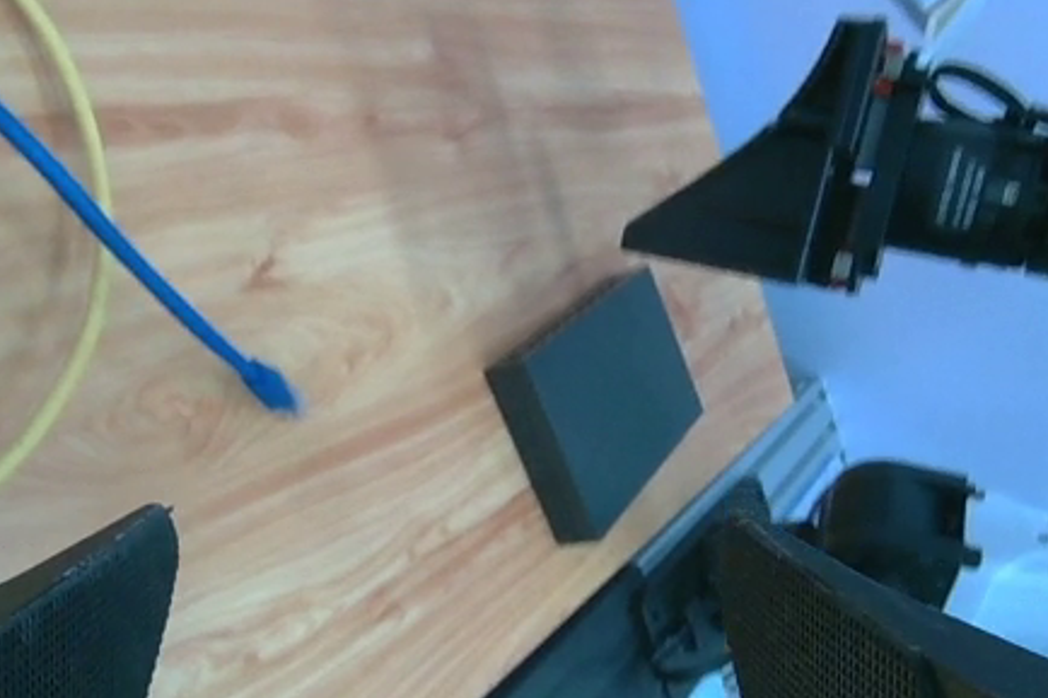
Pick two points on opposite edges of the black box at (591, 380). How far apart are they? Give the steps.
True span ≈ 10.3 cm
Endpoints: (564, 316), (639, 492)
Span in the image = √((639 − 564)² + (492 − 316)²) = 191 px
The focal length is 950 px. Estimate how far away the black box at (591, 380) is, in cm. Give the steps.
Distance from the camera = focal length × true span ÷ span in the image = 950 × 10.3 ÷ 191 = 51.2 cm
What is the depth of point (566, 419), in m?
0.467
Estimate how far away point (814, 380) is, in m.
0.834
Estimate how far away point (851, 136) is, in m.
0.352
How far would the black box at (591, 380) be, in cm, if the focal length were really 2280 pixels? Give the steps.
Distance from the camera = focal length × true span ÷ span in the image = 2280 × 10.3 ÷ 191 = 123.0 cm
